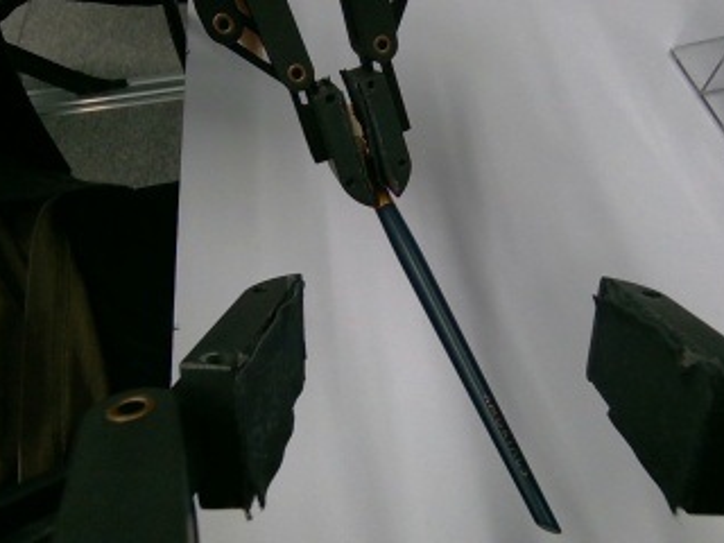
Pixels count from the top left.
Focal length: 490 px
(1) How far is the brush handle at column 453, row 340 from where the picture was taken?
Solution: 14.5 cm
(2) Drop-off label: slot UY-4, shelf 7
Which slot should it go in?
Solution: It should go in slot UY-4.
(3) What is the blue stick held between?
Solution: The blue stick is held between the dark jaws of the gripper at the top.
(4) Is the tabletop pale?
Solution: Yes, the tabletop is pale.
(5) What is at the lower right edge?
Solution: It is a dark gripper finger with a ragged edge.
